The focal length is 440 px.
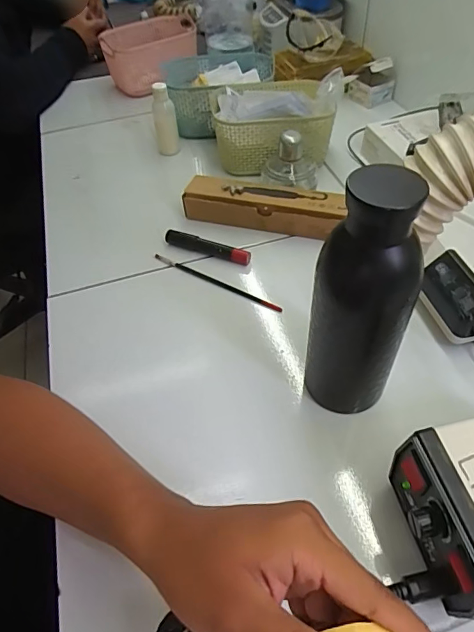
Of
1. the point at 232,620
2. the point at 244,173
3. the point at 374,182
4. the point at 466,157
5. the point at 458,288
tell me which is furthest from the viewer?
the point at 244,173

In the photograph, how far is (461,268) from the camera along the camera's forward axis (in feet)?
1.334

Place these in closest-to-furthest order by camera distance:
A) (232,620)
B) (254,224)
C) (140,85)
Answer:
(232,620)
(254,224)
(140,85)

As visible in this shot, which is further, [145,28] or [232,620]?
[145,28]

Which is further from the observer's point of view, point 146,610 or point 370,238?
point 146,610

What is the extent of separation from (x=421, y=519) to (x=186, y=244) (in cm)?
38.0

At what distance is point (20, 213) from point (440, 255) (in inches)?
35.38

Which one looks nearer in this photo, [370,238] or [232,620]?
[232,620]

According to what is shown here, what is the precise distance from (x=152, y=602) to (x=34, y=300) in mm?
1193

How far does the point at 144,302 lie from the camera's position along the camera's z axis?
0.510m

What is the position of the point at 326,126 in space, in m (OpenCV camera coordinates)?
(0.117, -0.249, 0.579)

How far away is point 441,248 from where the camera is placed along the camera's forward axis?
0.418 meters

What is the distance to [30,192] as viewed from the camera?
93.6cm

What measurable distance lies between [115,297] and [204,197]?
16.1 cm

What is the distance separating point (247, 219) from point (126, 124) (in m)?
0.351

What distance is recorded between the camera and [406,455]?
29.8 centimetres

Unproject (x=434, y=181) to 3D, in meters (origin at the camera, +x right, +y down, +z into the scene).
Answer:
(0.140, -0.095, 0.311)

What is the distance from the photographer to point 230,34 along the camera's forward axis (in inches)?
30.95

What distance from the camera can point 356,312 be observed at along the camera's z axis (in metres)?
0.306

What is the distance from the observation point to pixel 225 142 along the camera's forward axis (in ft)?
1.914

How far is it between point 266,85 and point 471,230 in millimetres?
365

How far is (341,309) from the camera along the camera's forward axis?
0.308 m

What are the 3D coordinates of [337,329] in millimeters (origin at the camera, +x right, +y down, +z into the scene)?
(74, 10, 323)
